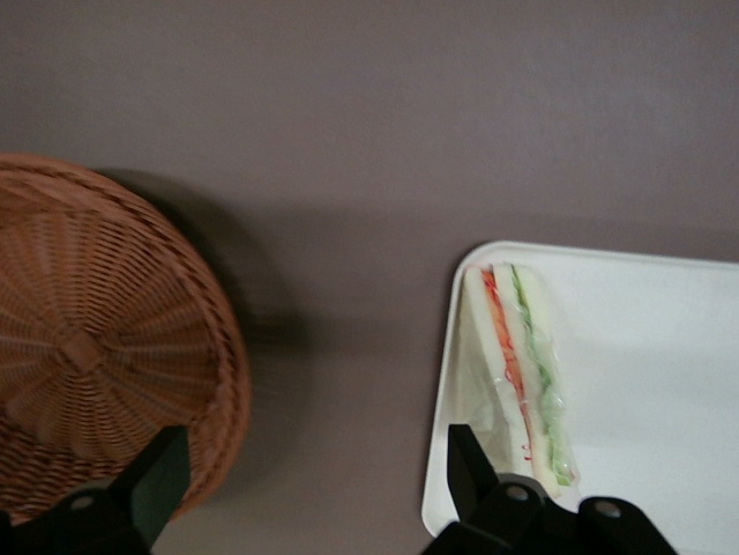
Prompt: which one closer to camera, the reddish-brown wicker basket at 82,346 or the sandwich at 521,371?
Response: the sandwich

Prompt: How much distance lies between the sandwich at 521,371 and point 338,516, point to point?
Response: 230 millimetres

Prompt: I want to know how far the reddish-brown wicker basket at 82,346 is from the cream tray at 658,337.
Response: 444 millimetres

Prompt: From the camera, how far is point 338,516?
Response: 396 millimetres

Prompt: I want to know how far point 267,431 is from point 367,42.
Response: 308 millimetres

Prompt: How far is the cream tray at 658,337 from me, looking through this camera?
Response: 328 millimetres

